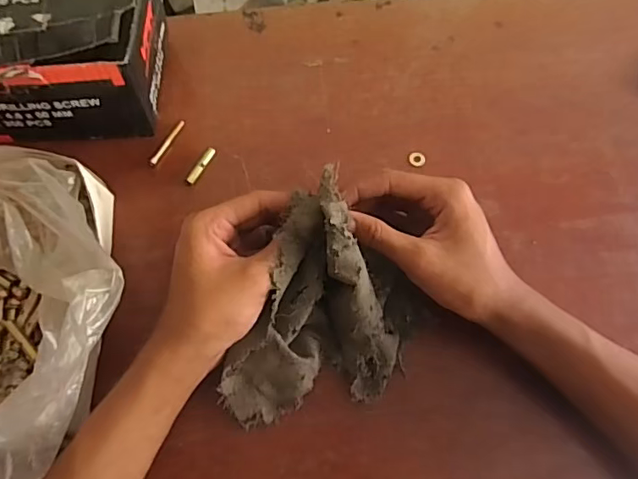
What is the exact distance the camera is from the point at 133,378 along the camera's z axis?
329 millimetres

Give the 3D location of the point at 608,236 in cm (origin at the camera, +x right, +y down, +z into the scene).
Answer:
(23.7, -0.2, 43.6)

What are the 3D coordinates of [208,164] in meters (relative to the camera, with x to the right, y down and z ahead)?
(-0.094, -0.064, 0.453)

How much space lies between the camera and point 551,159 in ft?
1.528

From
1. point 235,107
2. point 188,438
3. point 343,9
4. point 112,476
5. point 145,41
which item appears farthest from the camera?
point 343,9

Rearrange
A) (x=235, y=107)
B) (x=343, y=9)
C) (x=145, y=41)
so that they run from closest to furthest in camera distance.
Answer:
(x=145, y=41)
(x=235, y=107)
(x=343, y=9)

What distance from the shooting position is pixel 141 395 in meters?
0.321

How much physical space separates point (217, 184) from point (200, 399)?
0.578ft

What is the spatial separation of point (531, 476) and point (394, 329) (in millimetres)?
136

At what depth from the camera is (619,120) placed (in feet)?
1.559

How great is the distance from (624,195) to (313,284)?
0.284 m

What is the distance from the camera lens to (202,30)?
1.673 ft

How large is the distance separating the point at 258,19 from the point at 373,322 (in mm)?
324

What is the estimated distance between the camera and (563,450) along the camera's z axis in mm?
375

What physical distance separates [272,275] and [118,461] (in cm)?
14.4

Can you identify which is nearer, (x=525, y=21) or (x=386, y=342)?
(x=386, y=342)

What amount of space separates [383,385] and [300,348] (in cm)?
6.5

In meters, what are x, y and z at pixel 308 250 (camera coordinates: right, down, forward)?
(-0.007, 0.007, 0.361)

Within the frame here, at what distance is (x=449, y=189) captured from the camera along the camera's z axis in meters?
0.359

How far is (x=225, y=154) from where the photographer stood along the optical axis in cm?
45.8

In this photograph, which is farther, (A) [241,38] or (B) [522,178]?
(A) [241,38]

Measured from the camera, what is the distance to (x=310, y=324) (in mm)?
390

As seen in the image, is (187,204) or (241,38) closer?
(187,204)
